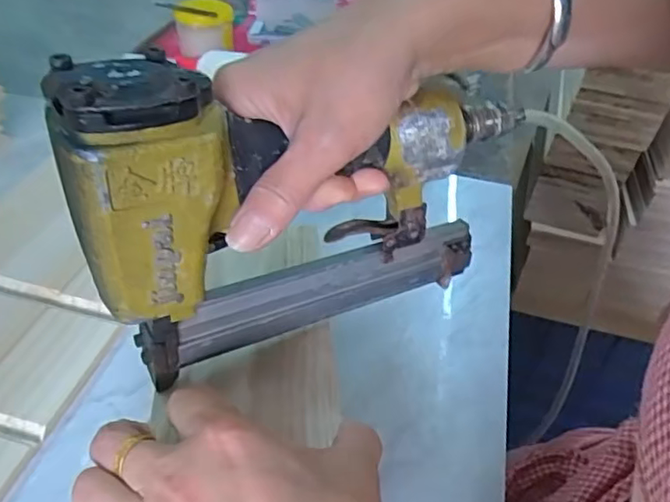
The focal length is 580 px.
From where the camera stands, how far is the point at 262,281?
0.31 m

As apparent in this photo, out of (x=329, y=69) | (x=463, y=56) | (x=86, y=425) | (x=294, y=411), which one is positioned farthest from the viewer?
(x=86, y=425)

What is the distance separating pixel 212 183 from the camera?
0.23 m

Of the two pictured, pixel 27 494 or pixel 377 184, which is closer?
pixel 377 184

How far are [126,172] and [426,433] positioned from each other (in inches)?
10.24

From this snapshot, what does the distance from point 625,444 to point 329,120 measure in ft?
0.96

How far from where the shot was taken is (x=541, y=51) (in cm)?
27.8

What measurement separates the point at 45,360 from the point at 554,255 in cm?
65.4

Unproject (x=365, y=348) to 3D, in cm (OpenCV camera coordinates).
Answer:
(2.2, 7.0, 41.4)

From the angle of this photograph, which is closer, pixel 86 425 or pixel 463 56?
pixel 463 56

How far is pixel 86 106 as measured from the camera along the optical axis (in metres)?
0.20

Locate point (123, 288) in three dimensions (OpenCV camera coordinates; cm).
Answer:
(-8.7, 1.6, 23.9)

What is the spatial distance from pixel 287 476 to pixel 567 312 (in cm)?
70.6

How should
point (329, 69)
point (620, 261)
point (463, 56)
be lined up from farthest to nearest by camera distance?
1. point (620, 261)
2. point (463, 56)
3. point (329, 69)

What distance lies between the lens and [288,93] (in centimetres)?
24.7

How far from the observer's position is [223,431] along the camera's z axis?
23.8 cm

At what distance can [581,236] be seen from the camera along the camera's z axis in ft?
2.57

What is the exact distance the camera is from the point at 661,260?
0.78 metres

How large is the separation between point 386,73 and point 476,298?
272 millimetres

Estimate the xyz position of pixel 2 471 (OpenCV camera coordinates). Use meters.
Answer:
(-0.192, 0.128, 0.336)

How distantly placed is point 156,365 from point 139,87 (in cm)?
14.4

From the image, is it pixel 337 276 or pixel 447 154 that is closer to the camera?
pixel 447 154

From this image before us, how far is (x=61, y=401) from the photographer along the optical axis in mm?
371
